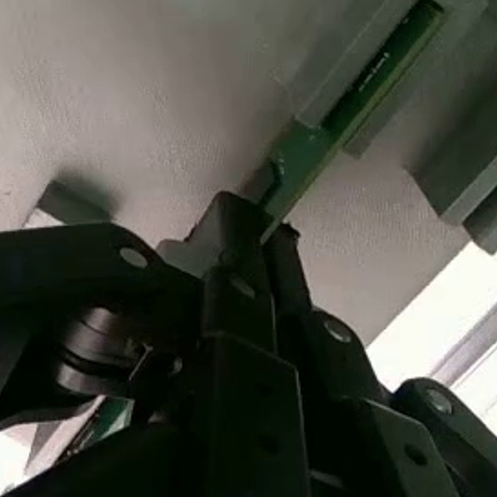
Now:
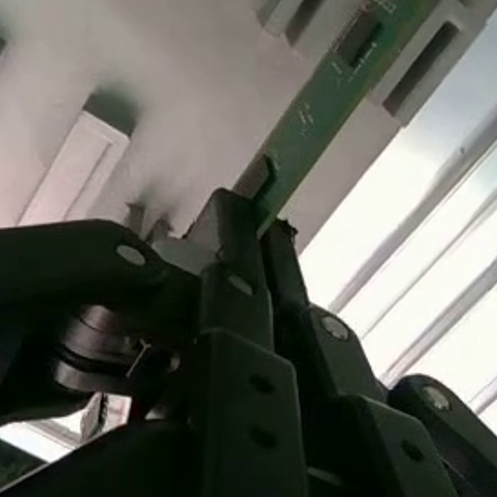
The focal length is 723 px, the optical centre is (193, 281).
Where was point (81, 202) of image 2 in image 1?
hidden
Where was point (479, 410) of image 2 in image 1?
out of view
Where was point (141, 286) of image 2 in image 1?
on the gripper
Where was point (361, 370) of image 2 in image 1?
on the gripper
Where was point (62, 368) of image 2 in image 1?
on the gripper
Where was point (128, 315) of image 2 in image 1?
on the gripper
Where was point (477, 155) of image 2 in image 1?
out of view
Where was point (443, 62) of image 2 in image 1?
out of view
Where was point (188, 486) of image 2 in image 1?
on the gripper
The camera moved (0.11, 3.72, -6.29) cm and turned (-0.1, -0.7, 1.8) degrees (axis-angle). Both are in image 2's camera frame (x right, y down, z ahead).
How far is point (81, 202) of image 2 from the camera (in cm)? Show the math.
In image 1: hidden, so can't triangulate
Depth by eye: about 23.6 cm
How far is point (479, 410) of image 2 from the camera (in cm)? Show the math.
In image 1: out of view, so can't triangulate
Depth by eye: about 29.7 cm
